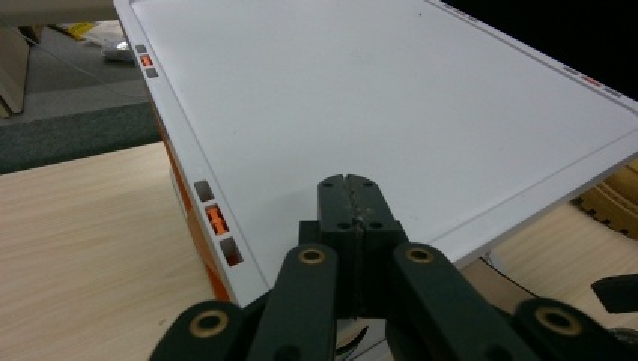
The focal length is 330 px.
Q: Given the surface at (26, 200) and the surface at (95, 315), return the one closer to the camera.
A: the surface at (95, 315)
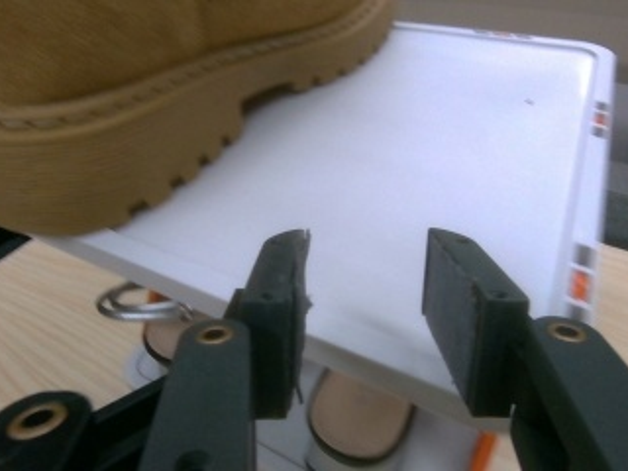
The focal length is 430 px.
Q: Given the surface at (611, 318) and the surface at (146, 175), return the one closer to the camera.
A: the surface at (146, 175)
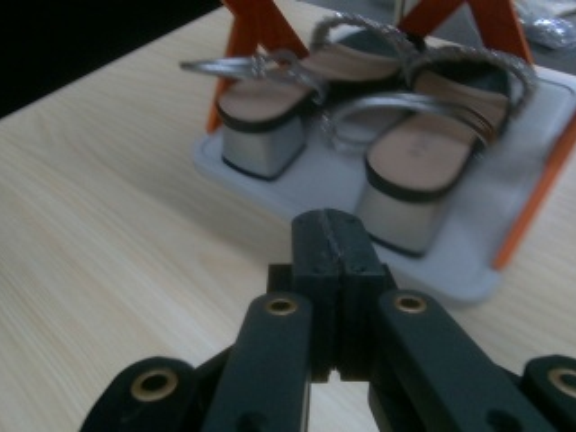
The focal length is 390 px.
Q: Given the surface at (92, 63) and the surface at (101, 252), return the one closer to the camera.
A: the surface at (101, 252)
